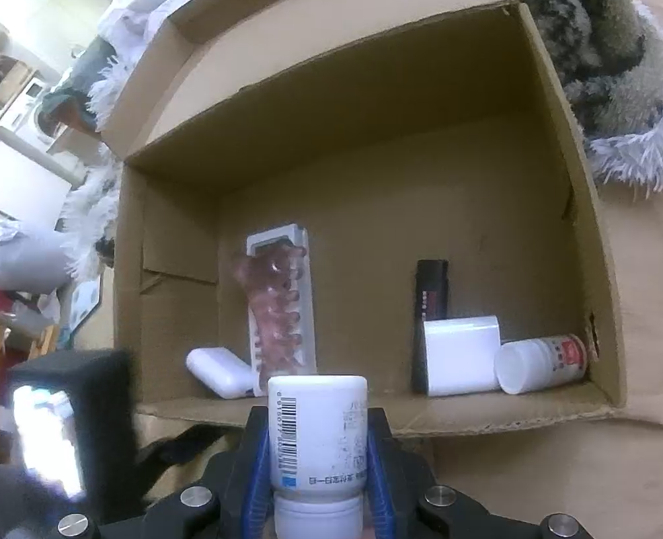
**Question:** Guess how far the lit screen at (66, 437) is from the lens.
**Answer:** Somewhere near 11.6 cm.

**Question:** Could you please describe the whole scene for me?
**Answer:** An open cardboard box holds a handful of small items, including a pinkish bumpy object on a white tray, a slim black item and some white containers. In front of it, a gripper with blue pads holds an upside-down white bottle with a barcode. Fluffy grey and white material and household clutter are visible around the box.

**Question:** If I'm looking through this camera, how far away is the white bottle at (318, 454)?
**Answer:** Around 9.6 cm.

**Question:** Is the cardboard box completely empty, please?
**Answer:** No, it has items inside.

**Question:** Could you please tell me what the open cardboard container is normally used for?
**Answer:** Storing or shipping things

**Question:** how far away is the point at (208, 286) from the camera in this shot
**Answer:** The depth is 33.2 cm.

